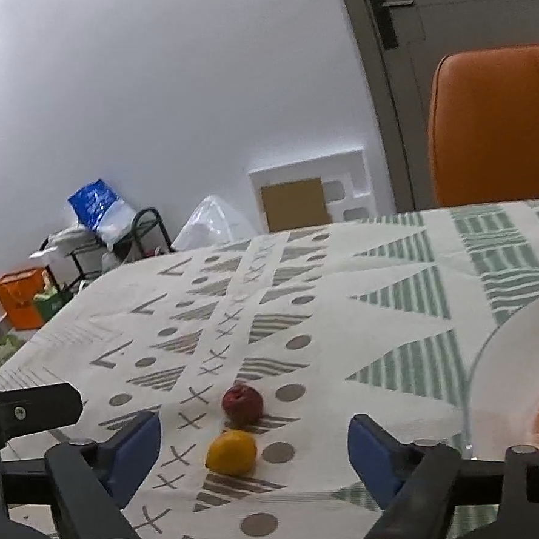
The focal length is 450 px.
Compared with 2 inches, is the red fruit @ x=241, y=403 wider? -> No.
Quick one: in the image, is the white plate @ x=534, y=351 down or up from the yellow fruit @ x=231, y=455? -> Up.
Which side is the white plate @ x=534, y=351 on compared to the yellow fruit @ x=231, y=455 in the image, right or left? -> Right.
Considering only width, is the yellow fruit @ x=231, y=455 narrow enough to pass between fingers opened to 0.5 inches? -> No.
